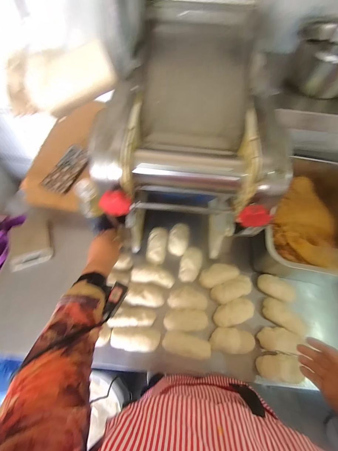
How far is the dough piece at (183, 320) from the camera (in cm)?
50.5
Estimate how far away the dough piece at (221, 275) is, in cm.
56.5
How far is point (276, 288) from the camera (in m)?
0.527
